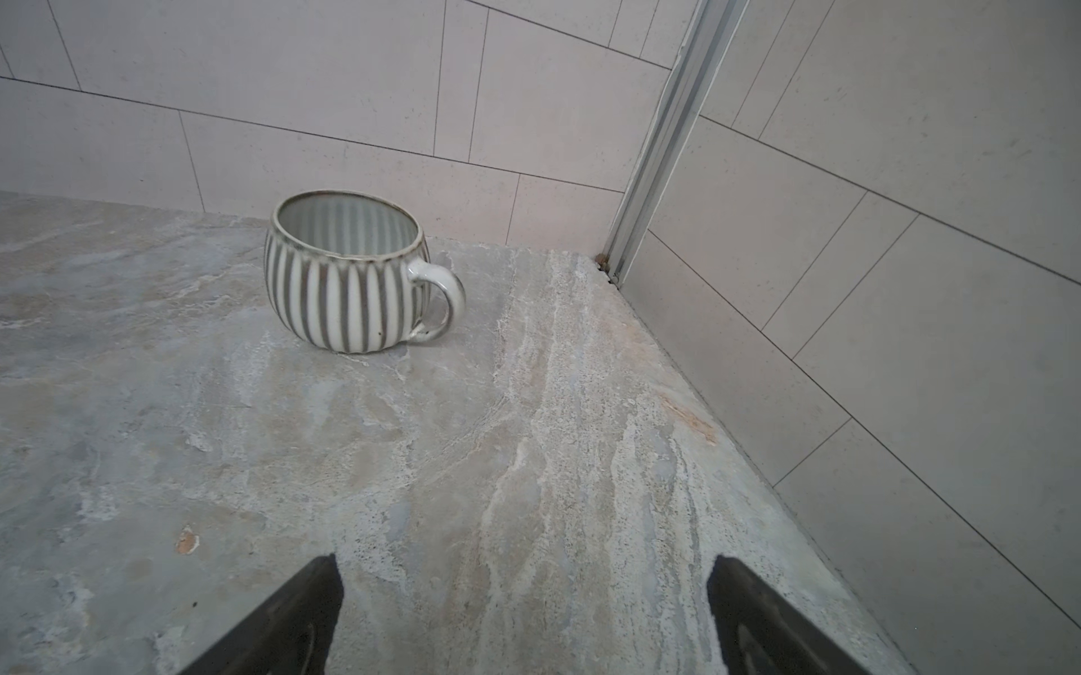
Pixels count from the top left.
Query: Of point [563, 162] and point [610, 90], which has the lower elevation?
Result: point [563, 162]
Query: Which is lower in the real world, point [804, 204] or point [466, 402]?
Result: point [466, 402]
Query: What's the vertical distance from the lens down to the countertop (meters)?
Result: about 0.191 m
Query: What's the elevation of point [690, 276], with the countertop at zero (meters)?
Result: about 0.039 m
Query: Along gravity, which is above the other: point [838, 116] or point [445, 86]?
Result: point [838, 116]
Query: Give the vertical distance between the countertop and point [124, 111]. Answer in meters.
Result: about 0.062 m
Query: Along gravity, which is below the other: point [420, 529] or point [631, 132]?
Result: point [420, 529]
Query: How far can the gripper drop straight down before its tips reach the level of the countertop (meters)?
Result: about 0.094 m
